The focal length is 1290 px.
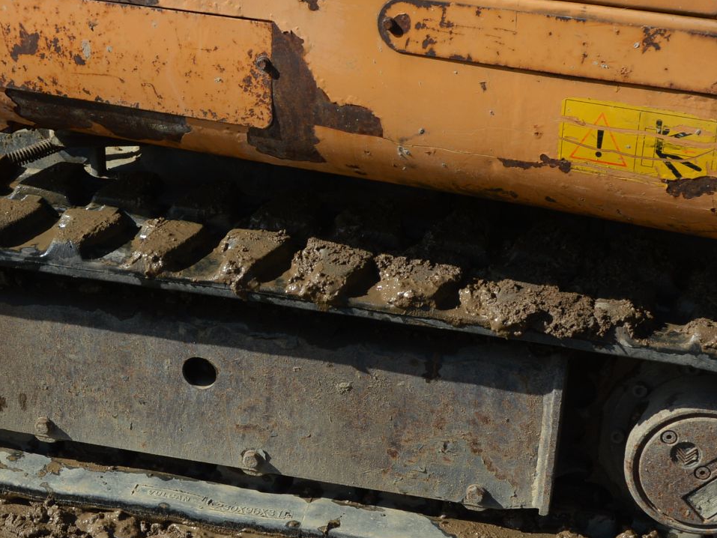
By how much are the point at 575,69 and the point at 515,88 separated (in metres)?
0.12

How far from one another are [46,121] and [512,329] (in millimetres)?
1183

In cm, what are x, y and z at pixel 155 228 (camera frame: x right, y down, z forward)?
(-49, -10, 307)

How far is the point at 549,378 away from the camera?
3.08 m

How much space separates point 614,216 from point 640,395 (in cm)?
60

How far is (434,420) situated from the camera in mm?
3197

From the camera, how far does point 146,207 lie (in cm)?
318

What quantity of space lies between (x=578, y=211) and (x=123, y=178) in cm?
117

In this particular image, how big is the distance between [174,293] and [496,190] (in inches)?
36.2

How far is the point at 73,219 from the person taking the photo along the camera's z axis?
3094 millimetres

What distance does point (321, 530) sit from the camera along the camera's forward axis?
3268 millimetres

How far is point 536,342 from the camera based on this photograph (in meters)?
2.96

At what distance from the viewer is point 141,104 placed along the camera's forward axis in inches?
113

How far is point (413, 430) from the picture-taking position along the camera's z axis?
3.22 m

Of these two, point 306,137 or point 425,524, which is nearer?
point 306,137

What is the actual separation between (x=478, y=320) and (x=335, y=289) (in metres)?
0.32

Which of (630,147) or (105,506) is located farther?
(105,506)

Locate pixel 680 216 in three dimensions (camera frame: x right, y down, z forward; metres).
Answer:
(0.64, -0.10, 2.65)

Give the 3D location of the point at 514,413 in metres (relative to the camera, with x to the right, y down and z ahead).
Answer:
(0.37, 0.35, 3.14)

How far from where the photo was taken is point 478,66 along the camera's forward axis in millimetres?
2586

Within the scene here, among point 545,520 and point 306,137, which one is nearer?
point 306,137
